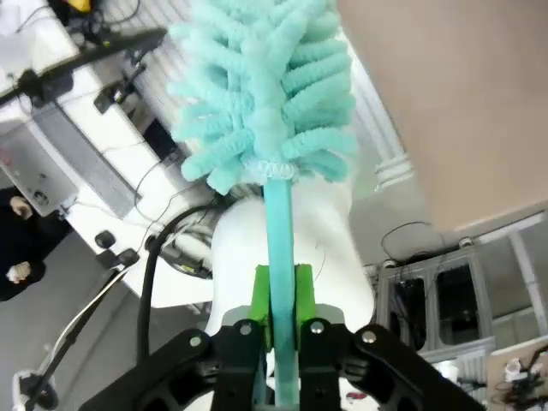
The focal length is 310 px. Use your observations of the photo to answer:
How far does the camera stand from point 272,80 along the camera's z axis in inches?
3.68

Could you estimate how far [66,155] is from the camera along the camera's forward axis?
0.750 meters

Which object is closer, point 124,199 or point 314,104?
point 314,104

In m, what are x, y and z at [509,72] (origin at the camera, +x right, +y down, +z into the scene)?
(0.351, -0.209, 0.335)

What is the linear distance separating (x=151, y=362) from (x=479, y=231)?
1.776 metres

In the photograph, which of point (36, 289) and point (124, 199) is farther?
point (36, 289)

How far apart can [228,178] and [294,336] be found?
0.068m

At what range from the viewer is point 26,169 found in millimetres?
659

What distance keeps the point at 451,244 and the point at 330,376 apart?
5.690 feet

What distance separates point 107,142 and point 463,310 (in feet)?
6.560

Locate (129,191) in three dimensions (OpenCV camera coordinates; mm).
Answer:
(-385, -56, 767)

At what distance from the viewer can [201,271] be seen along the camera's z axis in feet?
2.851

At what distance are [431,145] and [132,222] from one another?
802 millimetres

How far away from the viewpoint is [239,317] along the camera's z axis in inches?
4.40

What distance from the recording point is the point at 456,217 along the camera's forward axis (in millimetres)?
515

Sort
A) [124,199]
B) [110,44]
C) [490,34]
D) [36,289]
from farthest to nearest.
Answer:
[36,289] > [124,199] > [110,44] > [490,34]

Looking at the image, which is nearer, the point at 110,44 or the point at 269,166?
the point at 269,166

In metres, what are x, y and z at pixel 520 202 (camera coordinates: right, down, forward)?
(0.457, -0.018, 0.449)

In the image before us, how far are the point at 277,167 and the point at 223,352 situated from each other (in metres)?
0.063

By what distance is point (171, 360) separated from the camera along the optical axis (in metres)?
0.090

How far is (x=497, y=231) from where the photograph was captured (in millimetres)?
1397

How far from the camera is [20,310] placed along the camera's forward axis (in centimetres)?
139.4

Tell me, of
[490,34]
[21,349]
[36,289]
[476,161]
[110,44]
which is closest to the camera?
[490,34]
